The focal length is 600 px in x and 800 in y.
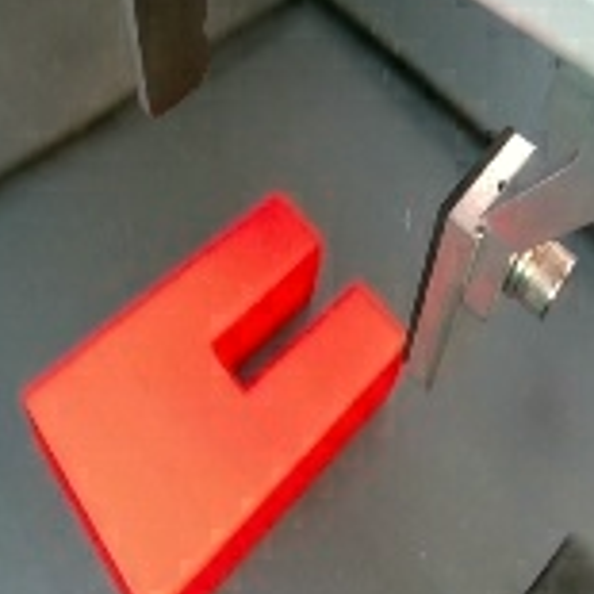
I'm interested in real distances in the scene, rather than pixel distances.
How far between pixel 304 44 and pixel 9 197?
0.492ft

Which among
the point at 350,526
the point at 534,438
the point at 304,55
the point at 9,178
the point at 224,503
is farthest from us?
the point at 304,55

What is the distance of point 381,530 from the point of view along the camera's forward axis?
0.186m

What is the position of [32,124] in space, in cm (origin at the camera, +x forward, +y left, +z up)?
(22.9, 10.4, 5.1)

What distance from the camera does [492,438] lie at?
20.7 centimetres

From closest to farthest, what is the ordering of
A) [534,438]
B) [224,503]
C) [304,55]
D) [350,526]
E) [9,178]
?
[224,503] < [350,526] < [534,438] < [9,178] < [304,55]

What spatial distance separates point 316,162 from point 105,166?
0.290 ft

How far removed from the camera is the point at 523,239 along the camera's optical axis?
103 millimetres

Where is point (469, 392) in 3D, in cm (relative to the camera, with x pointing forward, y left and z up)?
(21.5, -6.1, -2.6)

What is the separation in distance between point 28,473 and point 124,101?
0.440 ft

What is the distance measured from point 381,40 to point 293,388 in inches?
6.57

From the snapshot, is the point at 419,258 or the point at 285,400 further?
the point at 419,258

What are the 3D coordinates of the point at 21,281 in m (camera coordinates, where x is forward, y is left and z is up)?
(0.210, 0.100, 0.004)

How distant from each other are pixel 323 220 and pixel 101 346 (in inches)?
4.08

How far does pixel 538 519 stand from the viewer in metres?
0.196

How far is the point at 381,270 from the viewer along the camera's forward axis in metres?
0.236

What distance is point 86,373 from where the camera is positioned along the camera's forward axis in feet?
0.560

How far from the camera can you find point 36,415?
16.2 centimetres

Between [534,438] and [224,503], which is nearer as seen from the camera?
[224,503]

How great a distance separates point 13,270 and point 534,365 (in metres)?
0.193

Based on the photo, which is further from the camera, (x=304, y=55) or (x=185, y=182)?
(x=304, y=55)

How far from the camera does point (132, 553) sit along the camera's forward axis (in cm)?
14.9

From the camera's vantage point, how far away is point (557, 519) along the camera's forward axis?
0.645 feet
